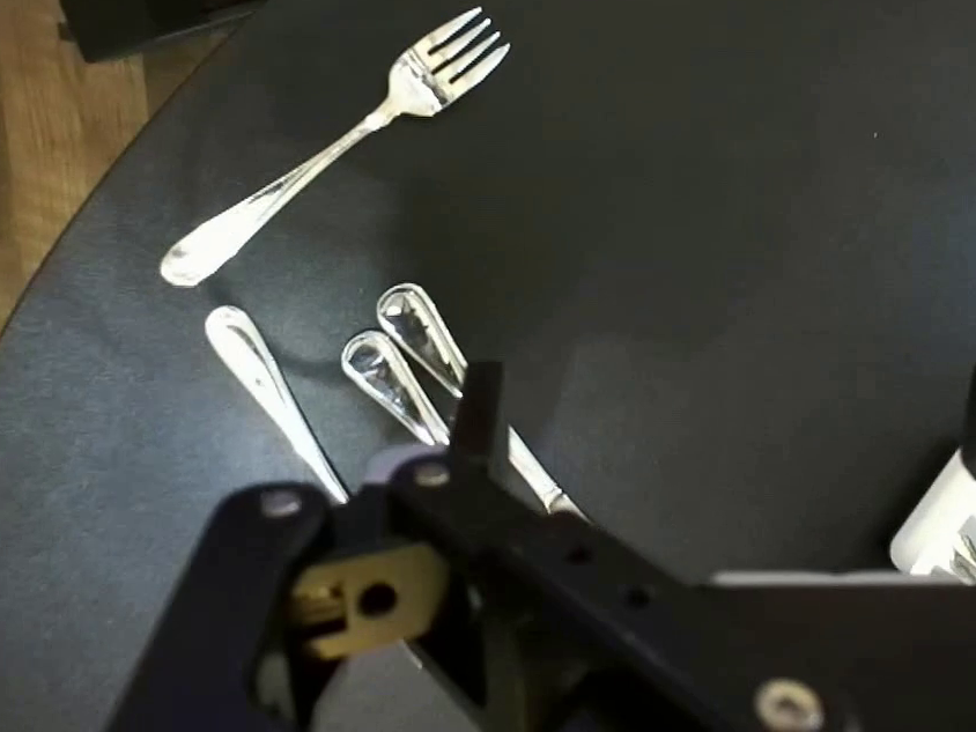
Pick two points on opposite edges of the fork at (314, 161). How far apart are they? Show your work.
Actual span ≈ 16.1 cm
Edges: (162, 276), (471, 45)
Span in the image = √((471 − 162)² + (276 − 45)²) = 386 px
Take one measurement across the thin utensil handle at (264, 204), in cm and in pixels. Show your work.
Actual span ≈ 11.5 cm
Edges: (166, 280), (389, 109)
Span in the image = √((389 − 166)² + (280 − 109)²) = 281 px
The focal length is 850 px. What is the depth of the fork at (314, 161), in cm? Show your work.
Depth = focal length × actual span / span in the image = 850 × 16.1 / 386 = 35.5 cm
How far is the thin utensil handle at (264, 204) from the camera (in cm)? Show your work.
Depth = focal length × actual span / span in the image = 850 × 11.5 / 281 = 34.8 cm
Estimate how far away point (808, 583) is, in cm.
9.7
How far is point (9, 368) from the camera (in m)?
0.33
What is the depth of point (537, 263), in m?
0.38
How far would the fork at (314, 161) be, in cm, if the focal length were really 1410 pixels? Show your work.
Depth = focal length × actual span / span in the image = 1410 × 16.1 / 386 = 58.8 cm
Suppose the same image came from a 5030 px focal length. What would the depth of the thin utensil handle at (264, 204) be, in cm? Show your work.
Depth = focal length × actual span / span in the image = 5030 × 11.5 / 281 = 205.9 cm
